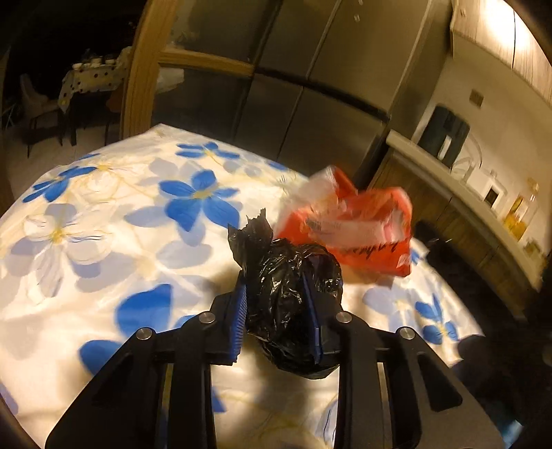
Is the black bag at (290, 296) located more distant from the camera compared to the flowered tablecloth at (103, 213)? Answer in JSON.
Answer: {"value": false}
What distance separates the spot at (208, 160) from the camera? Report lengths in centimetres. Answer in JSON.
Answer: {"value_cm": 29.0}
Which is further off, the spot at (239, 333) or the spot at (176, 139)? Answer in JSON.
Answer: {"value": "spot at (176, 139)"}
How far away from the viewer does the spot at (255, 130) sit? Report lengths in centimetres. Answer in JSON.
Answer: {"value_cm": 98.0}
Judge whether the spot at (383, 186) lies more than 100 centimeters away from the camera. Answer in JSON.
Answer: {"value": false}
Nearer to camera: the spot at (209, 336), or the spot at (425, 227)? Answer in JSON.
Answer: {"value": "spot at (209, 336)"}
